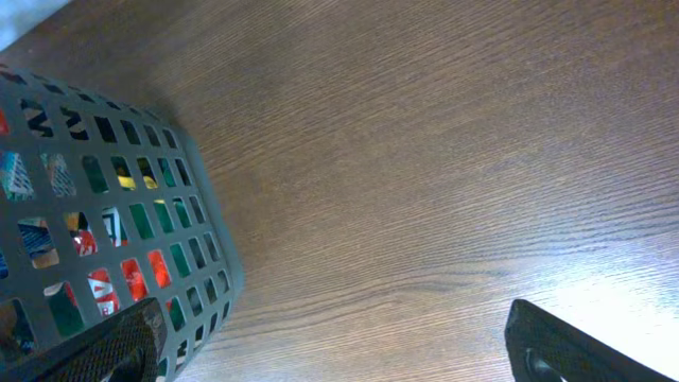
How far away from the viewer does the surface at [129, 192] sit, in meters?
0.242m.
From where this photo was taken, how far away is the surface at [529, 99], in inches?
10.9in.
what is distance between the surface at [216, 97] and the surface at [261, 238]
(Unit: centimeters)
15.1cm.
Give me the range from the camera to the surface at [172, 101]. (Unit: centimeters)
36.4cm.
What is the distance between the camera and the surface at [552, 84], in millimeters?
272mm.
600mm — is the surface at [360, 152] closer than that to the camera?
Yes.
